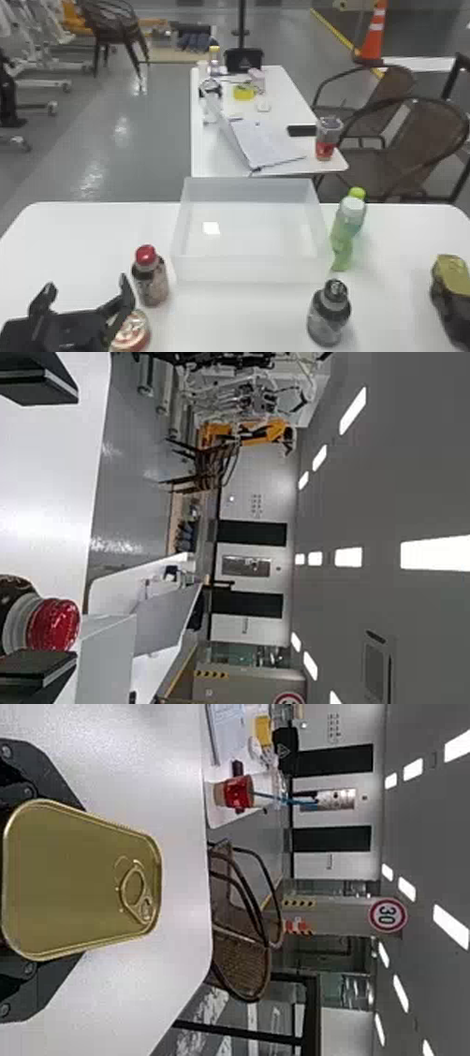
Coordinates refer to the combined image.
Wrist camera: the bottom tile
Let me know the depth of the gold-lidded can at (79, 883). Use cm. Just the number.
12.9
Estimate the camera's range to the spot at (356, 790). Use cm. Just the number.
881.2
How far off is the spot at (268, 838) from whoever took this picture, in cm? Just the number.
663.8
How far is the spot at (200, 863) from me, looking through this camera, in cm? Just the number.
39.6
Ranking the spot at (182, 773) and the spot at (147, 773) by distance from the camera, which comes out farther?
spot at (182, 773)
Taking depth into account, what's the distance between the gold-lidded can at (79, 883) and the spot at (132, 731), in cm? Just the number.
16.9
